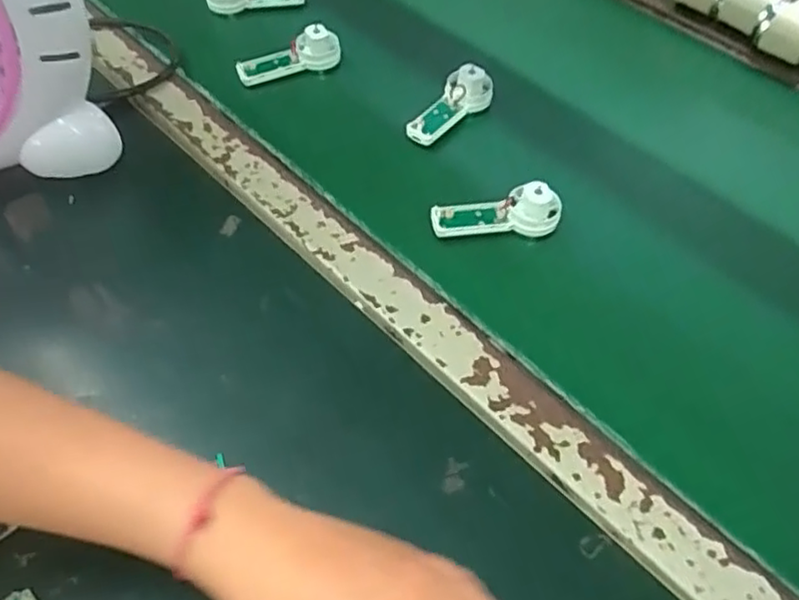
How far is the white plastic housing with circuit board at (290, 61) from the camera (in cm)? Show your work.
Edge pixels: (243, 86), (338, 38)
Real size ≈ 9.4 cm
Size in the image = √((338 - 243)² + (86 - 38)²) = 106 px
Focal length ≈ 660 px
Distance from the camera = focal length × real size / size in the image = 660 × 9.4 / 106 = 58.5 cm
